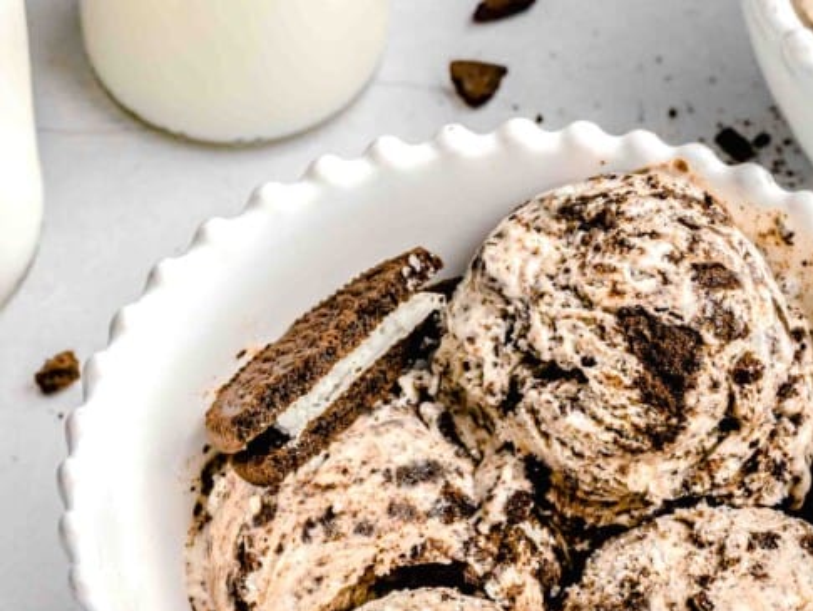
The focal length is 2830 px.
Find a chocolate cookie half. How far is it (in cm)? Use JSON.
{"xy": [325, 369], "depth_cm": 46.0}
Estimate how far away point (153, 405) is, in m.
0.469
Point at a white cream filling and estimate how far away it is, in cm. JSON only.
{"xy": [357, 362], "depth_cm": 46.8}
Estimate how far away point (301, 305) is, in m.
0.489
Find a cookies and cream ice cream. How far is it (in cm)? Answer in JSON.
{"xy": [539, 548], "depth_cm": 46.1}
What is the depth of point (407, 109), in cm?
58.5
